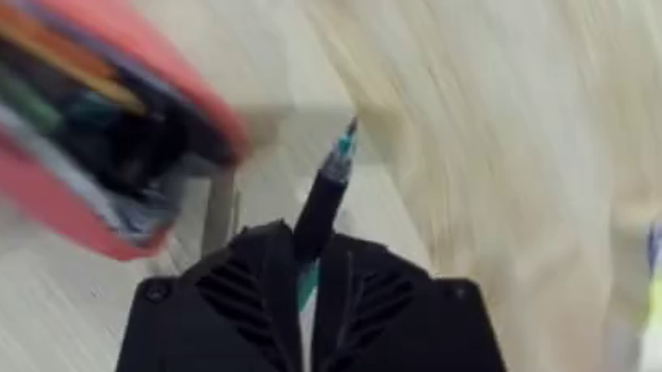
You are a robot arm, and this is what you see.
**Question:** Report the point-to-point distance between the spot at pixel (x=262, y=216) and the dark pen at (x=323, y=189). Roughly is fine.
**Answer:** approx. 0.12 meters

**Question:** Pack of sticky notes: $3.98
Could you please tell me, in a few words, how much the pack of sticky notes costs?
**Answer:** $3.98

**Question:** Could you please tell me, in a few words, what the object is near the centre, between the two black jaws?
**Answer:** A dark pen

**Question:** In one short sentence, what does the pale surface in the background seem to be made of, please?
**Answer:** It seems to be made of wood or a wood-look material.

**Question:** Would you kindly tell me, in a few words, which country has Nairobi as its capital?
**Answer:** Kenya, in East Africa

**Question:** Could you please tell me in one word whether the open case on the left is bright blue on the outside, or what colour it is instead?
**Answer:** Red

